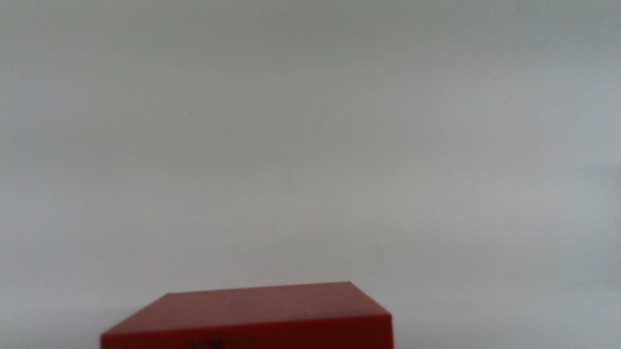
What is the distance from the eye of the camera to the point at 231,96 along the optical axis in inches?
6.53

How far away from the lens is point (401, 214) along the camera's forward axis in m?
0.160

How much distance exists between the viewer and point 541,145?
166 mm

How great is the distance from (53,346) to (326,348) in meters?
0.106

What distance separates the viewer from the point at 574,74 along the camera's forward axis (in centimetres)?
17.2

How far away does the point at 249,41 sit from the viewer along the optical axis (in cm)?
17.0

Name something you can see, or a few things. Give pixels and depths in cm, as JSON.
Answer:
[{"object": "red cube", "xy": [247, 324], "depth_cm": 8.7}]

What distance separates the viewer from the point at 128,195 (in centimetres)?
15.5

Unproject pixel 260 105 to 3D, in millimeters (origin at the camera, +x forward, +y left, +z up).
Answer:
(166, 17, 24)

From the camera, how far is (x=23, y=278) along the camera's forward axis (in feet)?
0.495

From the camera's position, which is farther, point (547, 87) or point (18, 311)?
point (547, 87)

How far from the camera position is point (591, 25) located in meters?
0.175

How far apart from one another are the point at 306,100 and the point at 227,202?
0.044 meters

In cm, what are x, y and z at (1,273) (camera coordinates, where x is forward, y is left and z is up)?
(15.0, 9.7, -3.1)

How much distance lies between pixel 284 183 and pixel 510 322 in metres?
0.088

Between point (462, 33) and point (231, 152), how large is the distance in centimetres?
9.3
